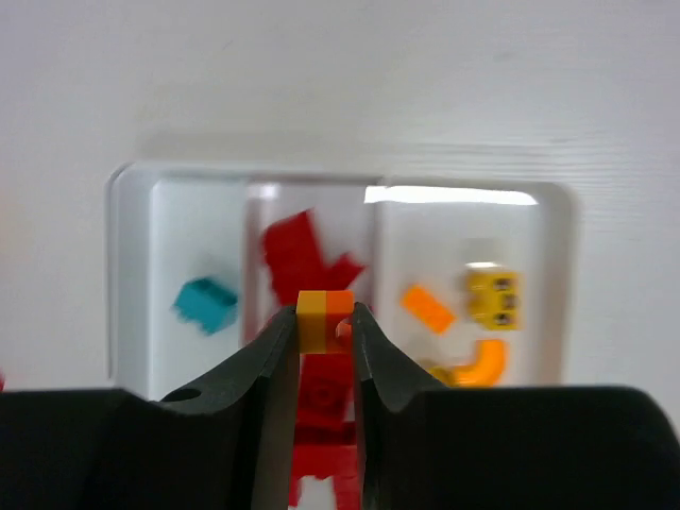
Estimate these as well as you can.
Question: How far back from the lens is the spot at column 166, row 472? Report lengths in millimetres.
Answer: 34 millimeters

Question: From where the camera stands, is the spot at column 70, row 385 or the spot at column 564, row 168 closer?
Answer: the spot at column 564, row 168

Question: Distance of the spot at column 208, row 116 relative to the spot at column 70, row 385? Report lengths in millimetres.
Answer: 224 millimeters

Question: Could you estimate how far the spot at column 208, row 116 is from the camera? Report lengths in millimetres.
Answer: 275 millimeters

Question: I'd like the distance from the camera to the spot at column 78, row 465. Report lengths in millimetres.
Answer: 30 millimeters

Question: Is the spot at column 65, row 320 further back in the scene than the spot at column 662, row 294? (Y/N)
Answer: Y

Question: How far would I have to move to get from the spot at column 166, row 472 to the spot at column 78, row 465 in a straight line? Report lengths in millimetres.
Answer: 6 millimeters

